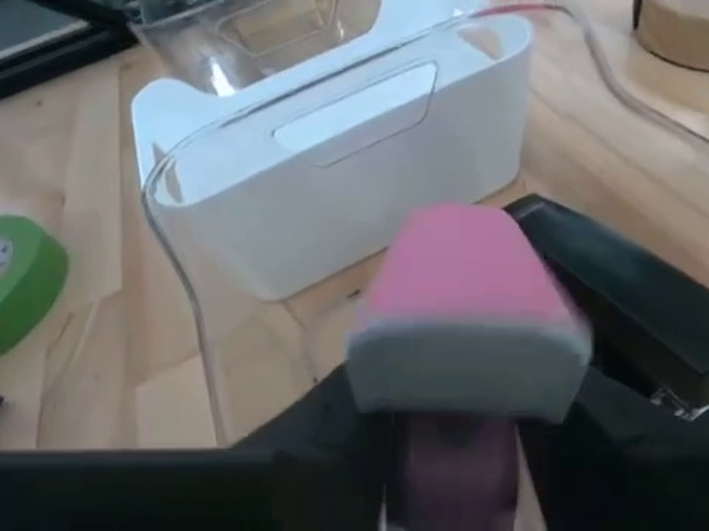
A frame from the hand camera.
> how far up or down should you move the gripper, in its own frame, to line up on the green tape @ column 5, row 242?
down by 3.9 cm
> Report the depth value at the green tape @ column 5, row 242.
31.7 cm
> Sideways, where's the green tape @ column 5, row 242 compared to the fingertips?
left by 28.1 cm
